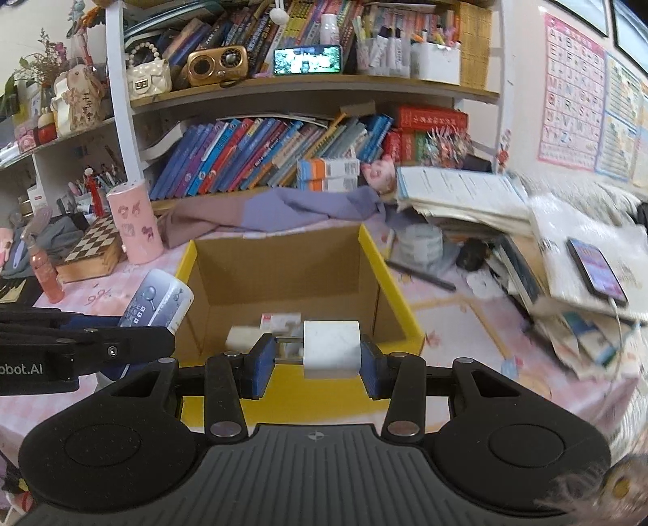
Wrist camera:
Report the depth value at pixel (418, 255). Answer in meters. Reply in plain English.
Its depth is about 0.50 meters.
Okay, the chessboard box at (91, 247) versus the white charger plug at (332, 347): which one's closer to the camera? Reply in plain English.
the white charger plug
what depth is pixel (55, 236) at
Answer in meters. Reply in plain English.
Somewhere near 0.55 meters.
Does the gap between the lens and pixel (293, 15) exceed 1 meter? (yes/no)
No
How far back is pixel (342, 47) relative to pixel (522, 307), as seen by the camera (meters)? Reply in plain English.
My estimate is 0.14 meters.
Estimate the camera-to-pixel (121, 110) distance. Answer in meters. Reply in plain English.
Around 0.52 meters.
